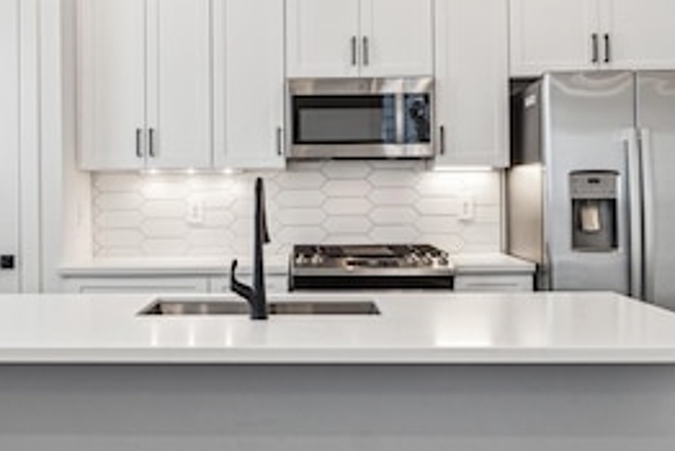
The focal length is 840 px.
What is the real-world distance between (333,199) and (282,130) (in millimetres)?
565

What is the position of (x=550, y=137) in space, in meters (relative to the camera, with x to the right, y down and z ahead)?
(0.93, -0.39, 3.77)

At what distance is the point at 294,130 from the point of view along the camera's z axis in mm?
4083

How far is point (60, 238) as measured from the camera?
3814 mm

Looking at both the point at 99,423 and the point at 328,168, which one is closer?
the point at 99,423

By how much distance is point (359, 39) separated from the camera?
4.11m

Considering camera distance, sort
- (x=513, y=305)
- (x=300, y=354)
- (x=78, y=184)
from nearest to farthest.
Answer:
(x=300, y=354), (x=513, y=305), (x=78, y=184)

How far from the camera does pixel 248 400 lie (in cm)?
222

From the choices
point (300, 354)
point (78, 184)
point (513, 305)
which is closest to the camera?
point (300, 354)

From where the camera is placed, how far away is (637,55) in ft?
13.7

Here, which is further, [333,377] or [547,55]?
[547,55]

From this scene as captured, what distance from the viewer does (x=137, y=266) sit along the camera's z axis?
391 centimetres

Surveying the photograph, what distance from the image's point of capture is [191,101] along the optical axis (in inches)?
161

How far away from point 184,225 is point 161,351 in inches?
101

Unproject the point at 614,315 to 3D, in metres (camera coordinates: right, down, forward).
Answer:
(0.75, 0.24, 2.39)

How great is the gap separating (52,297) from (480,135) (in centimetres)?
232

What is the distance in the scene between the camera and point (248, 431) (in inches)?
87.9

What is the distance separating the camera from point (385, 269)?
12.6ft

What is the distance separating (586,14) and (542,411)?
2.52m

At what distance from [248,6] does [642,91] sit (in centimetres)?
186

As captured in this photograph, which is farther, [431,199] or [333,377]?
[431,199]

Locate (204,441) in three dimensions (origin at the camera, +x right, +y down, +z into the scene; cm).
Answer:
(-35, 57, 223)

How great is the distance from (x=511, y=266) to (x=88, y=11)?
93.6 inches
